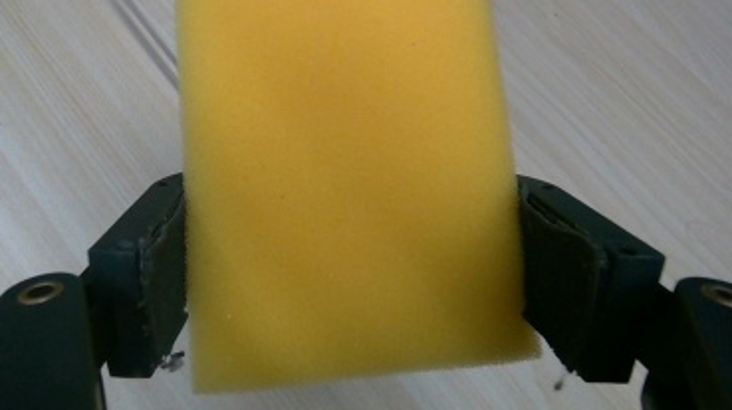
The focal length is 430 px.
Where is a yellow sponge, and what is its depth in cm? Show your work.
Position in the image: (356, 254)
Edge pixels: (186, 164), (509, 143)
Size in pixels = √((509 − 186)² + (164 − 143)²) = 324 px
Real size ≈ 6.6 cm
Distance = focal length × real size / size in pixels = 430 × 6.6 / 324 = 8.8 cm
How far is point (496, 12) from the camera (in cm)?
28.2
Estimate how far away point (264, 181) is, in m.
0.09
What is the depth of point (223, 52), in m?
0.09
